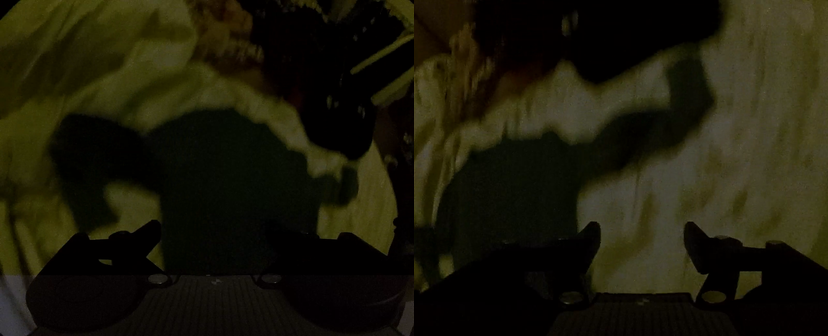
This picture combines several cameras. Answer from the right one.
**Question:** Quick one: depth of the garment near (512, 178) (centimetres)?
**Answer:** approx. 39.6 centimetres

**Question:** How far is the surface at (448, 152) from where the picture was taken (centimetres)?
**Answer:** approx. 47.8 centimetres

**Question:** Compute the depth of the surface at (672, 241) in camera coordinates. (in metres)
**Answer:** approx. 0.258 metres

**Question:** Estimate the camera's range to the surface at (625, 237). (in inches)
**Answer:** approx. 11.3 inches

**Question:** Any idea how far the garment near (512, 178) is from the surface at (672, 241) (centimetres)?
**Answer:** approx. 29.1 centimetres

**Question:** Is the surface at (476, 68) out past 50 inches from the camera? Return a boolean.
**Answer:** false

